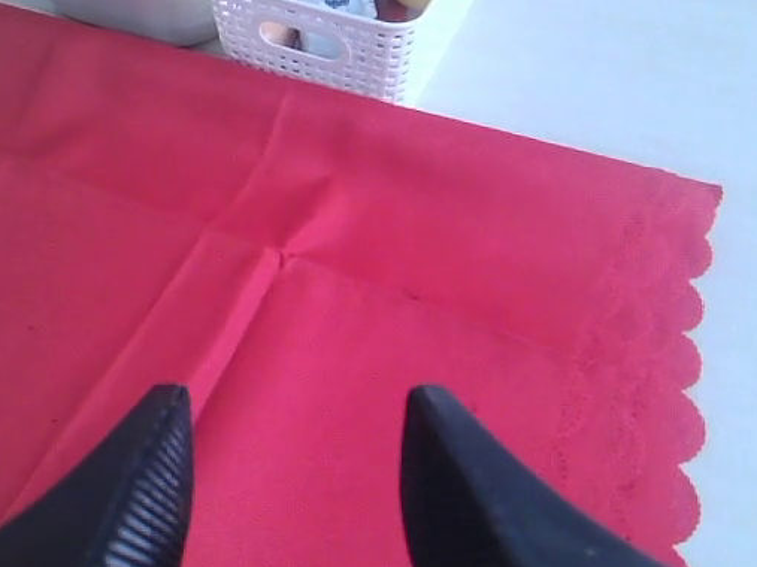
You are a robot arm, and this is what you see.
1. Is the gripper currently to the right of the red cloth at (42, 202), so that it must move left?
Yep.
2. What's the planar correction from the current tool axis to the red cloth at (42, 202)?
Left 14.8 cm, down 6.3 cm.
